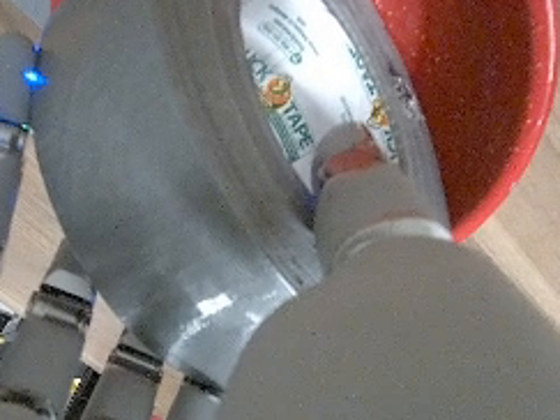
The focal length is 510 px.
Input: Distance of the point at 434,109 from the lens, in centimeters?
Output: approx. 19.7 cm
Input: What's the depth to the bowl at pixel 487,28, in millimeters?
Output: approx. 174 mm
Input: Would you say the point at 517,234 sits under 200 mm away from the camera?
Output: no
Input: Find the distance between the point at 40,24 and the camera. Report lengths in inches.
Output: approx. 8.9 in
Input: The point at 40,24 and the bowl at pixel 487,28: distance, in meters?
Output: approx. 0.177 m
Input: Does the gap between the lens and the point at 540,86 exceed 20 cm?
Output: no
